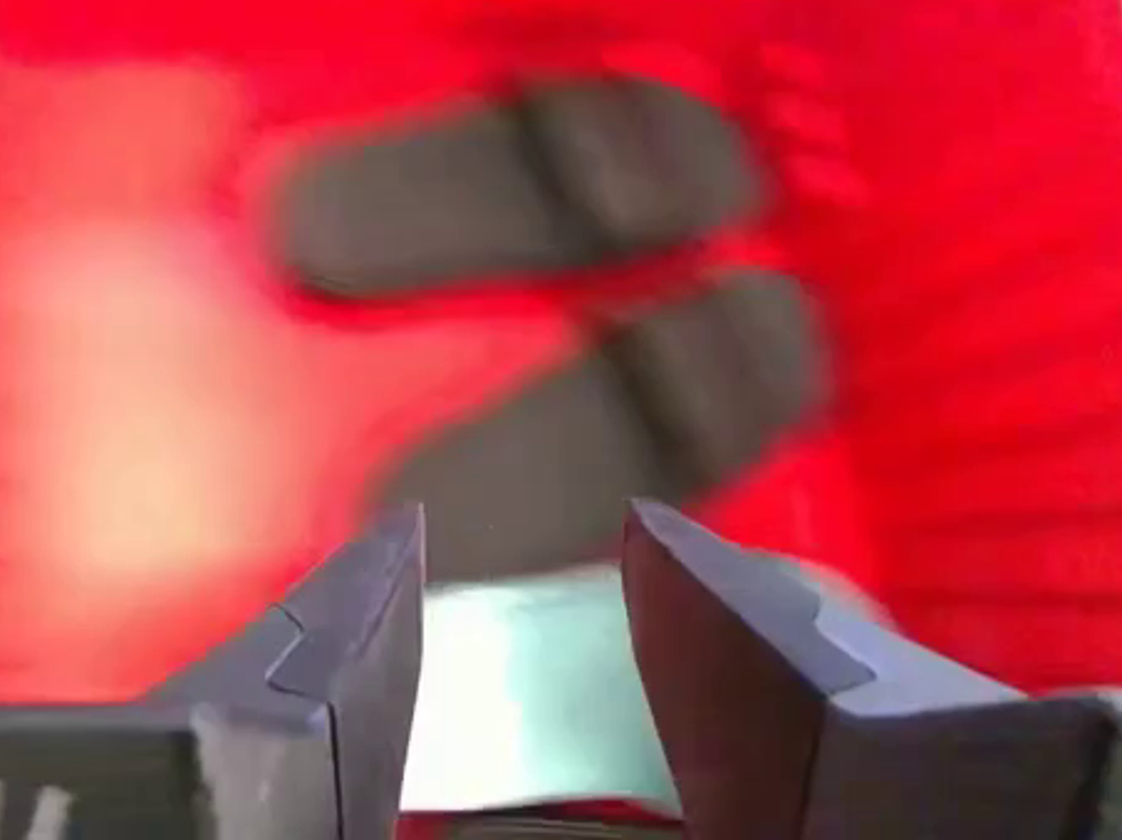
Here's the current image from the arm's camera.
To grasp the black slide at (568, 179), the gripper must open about 92 millimeters.
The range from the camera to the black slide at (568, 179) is 400 millimeters.
